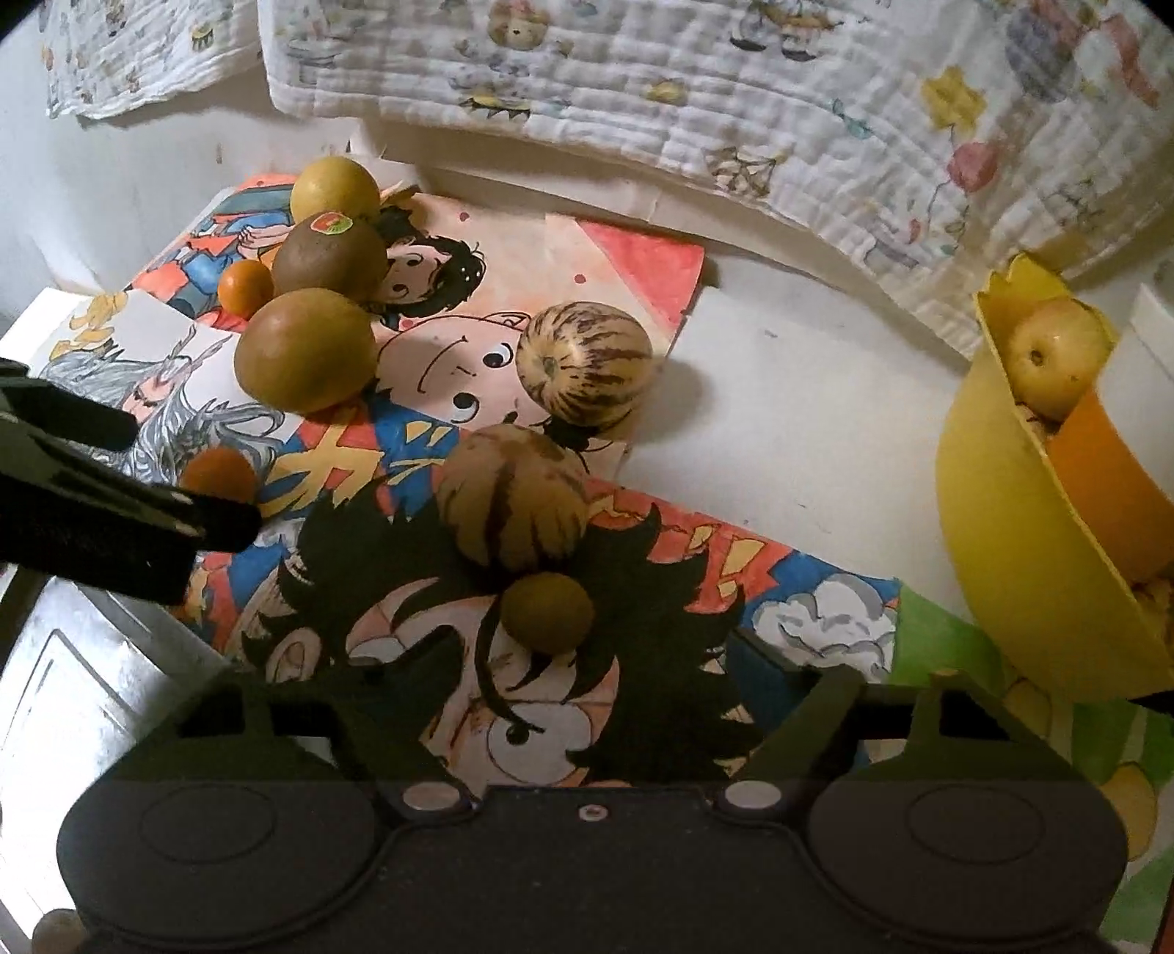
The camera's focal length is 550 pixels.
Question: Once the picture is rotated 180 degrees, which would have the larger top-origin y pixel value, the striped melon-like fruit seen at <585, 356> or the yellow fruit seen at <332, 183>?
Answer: The yellow fruit.

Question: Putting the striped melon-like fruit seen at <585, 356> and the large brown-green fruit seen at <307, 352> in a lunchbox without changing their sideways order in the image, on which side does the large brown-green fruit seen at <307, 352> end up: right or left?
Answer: Left.

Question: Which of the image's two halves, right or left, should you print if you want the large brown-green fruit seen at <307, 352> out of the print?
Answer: Right.

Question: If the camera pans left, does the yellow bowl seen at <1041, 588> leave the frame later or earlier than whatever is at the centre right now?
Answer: Earlier.

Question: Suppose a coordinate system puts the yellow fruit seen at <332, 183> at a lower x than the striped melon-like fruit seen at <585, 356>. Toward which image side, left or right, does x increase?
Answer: Right.

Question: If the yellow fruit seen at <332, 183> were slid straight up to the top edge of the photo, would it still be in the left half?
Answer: Yes.

